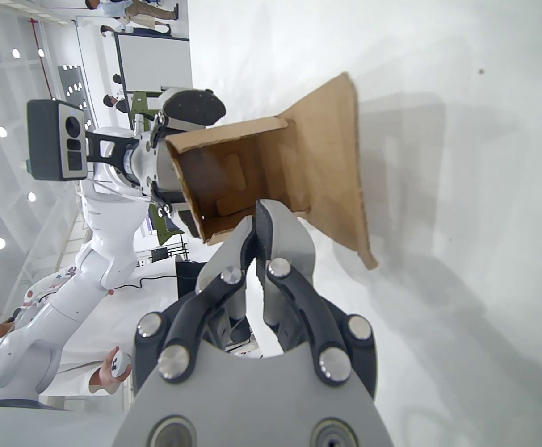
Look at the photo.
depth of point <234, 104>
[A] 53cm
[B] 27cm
B
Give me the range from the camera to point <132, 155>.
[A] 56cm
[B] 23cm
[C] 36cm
B
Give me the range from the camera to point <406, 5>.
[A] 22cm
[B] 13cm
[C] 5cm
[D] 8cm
D
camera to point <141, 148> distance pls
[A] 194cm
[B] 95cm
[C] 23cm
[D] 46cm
C
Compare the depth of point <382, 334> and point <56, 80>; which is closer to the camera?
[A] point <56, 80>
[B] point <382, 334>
B
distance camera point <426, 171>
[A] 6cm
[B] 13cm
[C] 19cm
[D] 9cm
D
